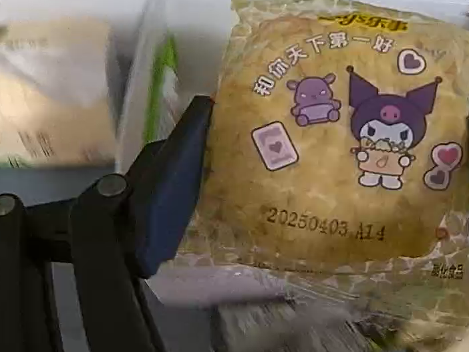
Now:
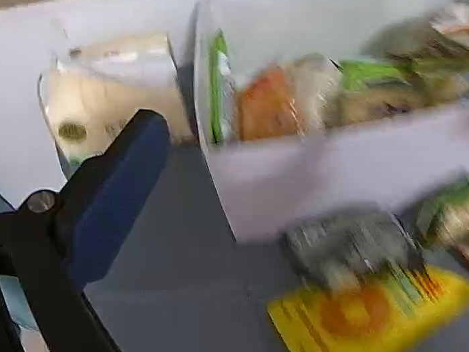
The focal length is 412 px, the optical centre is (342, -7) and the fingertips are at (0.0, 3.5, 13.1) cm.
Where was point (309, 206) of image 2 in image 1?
[248, 281]
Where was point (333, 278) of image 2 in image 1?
out of view
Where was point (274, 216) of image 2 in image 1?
[205, 287]
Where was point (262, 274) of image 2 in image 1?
[184, 346]
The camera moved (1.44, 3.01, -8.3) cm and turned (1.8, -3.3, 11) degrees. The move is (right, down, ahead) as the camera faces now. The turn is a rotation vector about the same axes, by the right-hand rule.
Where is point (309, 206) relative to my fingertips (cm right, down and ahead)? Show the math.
In image 1: (248, 281)
Lens distortion: too large to triangulate
Depth ≈ 26.9 cm
Right of the camera ≈ -2.4 cm
Down from the camera ≈ 15.4 cm
Offset = (right, down, depth) - fingertips = (-2.4, 15.4, 26.9) - (0.0, 3.5, 13.1) = (-2.4, 11.9, 13.8) cm
Between the fingers? no
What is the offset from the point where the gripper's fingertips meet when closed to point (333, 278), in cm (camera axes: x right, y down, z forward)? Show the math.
In image 1: out of view, so can't triangulate
Depth ≈ 20.3 cm
Right of the camera ≈ -0.6 cm
Down from the camera ≈ 17.0 cm
Offset = (right, down, depth) - fingertips = (-0.6, 17.0, 20.3) - (0.0, 3.5, 13.1) = (-0.6, 13.5, 7.2) cm
Between the fingers? no
